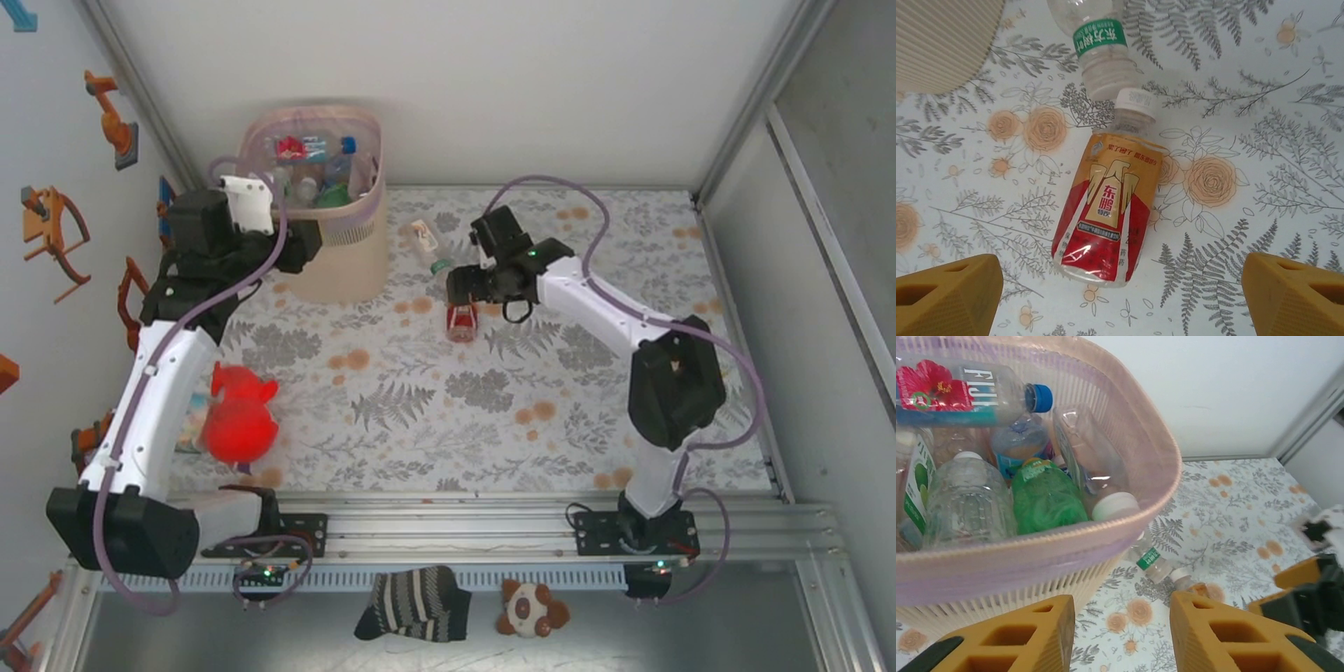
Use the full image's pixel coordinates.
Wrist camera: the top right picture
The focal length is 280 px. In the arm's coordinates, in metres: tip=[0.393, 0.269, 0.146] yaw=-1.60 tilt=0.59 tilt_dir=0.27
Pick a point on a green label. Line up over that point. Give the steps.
Green label: pixel (1097, 35)
Where the gripper would land: (1148, 232)
Gap right in the image ≈ -0.034 m
Gap up in the image ≈ 0.139 m
Image right, in the arm's axes = (cos(yaw), sin(yaw)) = (cos(-1.60), sin(-1.60)) = (-0.029, -1.000)
Image up, in the arm's axes = (-sin(yaw), cos(yaw)) = (1.000, -0.029)
Move = gap right × image right + gap up × image up = -0.034 × (-0.029, -1.000) + 0.139 × (1.000, -0.029) = (0.140, 0.030) m
New position = tip + move = (0.393, 0.269) + (0.140, 0.030) = (0.533, 0.299) m
Length of the move = √(0.140² + 0.030²) = 0.143 m
Lined up before the move (within 0.02 m)? 0.143 ≥ 0.02, so no
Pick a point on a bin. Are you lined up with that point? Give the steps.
Bin: pixel (938, 42)
Where the gripper would land: (1148, 232)
Gap right in the image ≈ -0.157 m
Gap up in the image ≈ 0.142 m
Image right, in the arm's axes = (cos(yaw), sin(yaw)) = (cos(-1.60), sin(-1.60)) = (-0.029, -1.000)
Image up, in the arm's axes = (-sin(yaw), cos(yaw)) = (1.000, -0.029)
Move = gap right × image right + gap up × image up = -0.157 × (-0.029, -1.000) + 0.142 × (1.000, -0.029) = (0.147, 0.153) m
New position = tip + move = (0.393, 0.269) + (0.147, 0.153) = (0.540, 0.422) m
Length of the move = √(0.147² + 0.153²) = 0.212 m
Lined up (within 0.02 m)? 0.212 ≥ 0.02, so no
